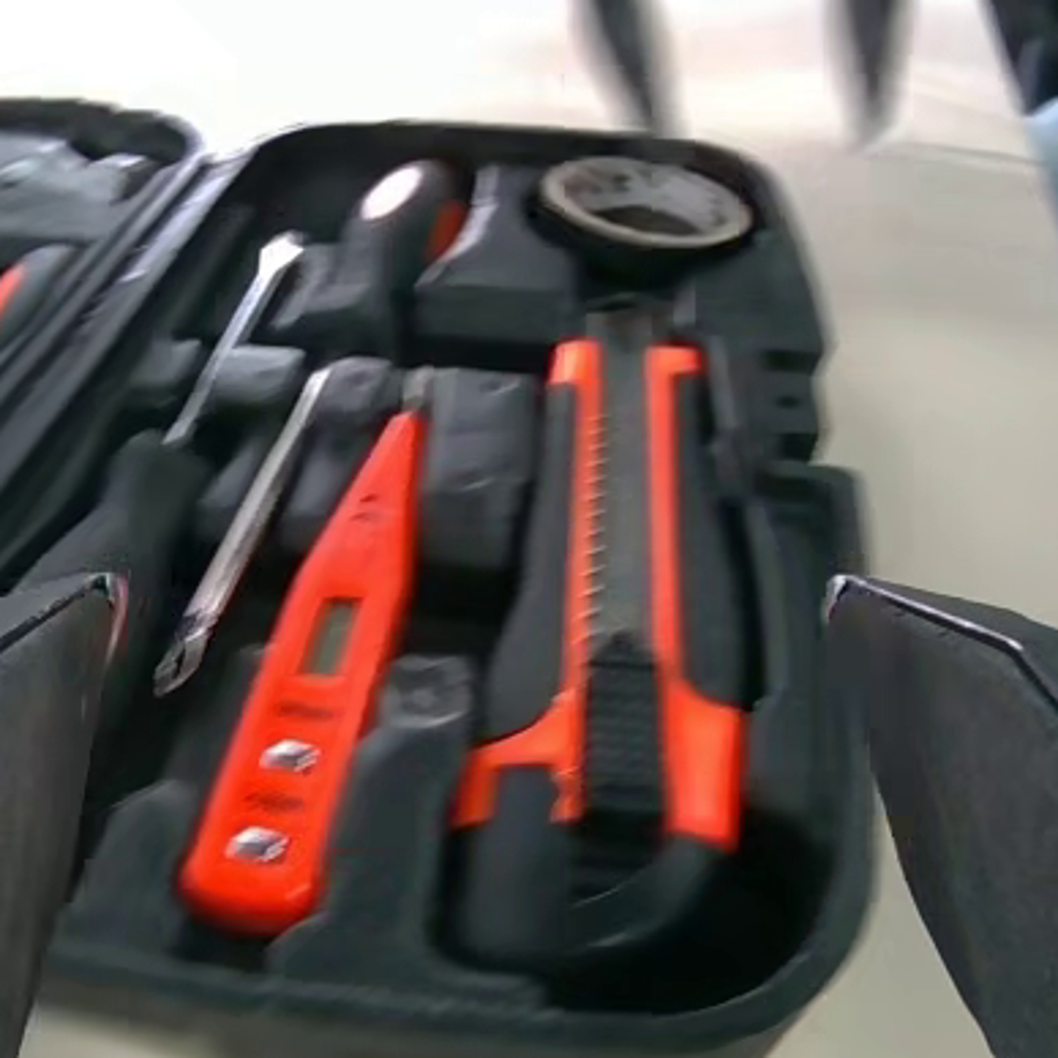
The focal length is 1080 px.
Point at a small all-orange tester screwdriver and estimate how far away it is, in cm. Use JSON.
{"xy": [254, 868], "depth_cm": 13.5}
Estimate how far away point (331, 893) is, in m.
0.13
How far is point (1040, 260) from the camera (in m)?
0.28
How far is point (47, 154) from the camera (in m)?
0.29
